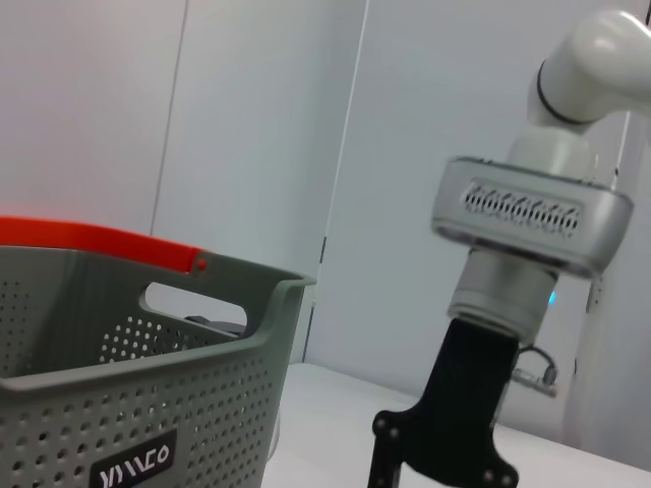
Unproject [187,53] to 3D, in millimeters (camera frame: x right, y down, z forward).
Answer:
(-137, -204, 651)

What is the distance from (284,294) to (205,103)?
366 mm

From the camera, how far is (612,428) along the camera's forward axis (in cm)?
83.0

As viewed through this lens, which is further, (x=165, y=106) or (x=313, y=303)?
(x=313, y=303)

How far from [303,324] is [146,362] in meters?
0.70

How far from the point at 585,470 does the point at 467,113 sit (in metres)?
0.50

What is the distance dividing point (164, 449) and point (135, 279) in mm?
246

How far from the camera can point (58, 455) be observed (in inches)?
10.59

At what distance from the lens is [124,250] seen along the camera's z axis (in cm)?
55.1

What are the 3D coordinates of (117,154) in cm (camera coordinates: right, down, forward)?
(-19.2, -9.0, 59.3)

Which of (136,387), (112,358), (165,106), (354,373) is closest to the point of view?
(136,387)

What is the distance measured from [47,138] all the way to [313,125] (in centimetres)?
44.8

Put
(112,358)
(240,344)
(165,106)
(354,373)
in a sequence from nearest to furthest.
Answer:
(240,344), (112,358), (165,106), (354,373)

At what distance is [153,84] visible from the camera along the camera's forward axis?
0.62 meters

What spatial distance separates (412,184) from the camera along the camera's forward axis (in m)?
0.94

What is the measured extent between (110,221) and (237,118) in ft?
0.72

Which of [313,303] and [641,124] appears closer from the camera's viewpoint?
[641,124]

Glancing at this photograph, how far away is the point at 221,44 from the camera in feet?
2.28

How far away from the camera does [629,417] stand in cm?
82.3

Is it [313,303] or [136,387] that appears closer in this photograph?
[136,387]

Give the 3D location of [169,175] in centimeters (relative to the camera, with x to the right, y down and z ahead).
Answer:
(-15.8, -7.8, 65.9)

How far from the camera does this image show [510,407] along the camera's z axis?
0.88 metres

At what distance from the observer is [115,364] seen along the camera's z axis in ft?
0.93
